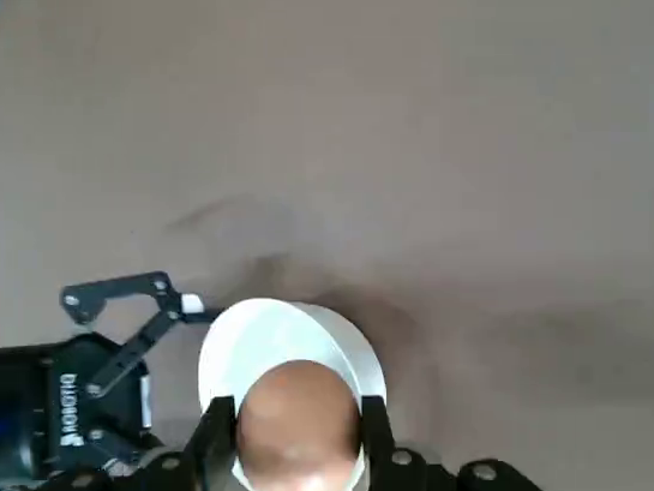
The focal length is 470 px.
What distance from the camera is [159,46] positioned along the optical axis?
36.3 centimetres

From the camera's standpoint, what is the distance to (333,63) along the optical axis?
27.6 cm

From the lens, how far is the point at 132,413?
0.238m

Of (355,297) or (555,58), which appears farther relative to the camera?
(355,297)

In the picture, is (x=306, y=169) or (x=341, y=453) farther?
(x=306, y=169)

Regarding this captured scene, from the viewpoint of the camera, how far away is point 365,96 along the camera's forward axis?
26.5 cm

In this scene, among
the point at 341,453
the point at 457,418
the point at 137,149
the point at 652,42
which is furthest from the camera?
the point at 137,149

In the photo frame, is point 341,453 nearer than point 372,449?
No

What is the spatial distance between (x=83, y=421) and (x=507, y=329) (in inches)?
8.35

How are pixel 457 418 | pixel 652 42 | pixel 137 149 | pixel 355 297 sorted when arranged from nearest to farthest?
1. pixel 652 42
2. pixel 457 418
3. pixel 355 297
4. pixel 137 149

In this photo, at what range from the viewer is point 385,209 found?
0.261 meters

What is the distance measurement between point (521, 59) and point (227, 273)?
22.7cm

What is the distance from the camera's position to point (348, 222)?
10.84 inches

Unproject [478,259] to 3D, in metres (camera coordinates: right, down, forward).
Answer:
(0.076, 0.007, 0.233)

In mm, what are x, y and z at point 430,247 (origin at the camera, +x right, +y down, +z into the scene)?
(55, 1, 247)

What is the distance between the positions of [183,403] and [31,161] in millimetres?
317

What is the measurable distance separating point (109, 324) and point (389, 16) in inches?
13.38

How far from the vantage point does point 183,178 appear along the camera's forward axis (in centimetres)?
35.6

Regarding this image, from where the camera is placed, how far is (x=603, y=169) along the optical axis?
0.201 metres

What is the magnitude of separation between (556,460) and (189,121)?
316mm

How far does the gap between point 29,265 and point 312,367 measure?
48.0cm

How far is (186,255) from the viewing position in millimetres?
359

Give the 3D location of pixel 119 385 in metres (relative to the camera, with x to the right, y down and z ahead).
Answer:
(-0.107, 0.072, 0.237)
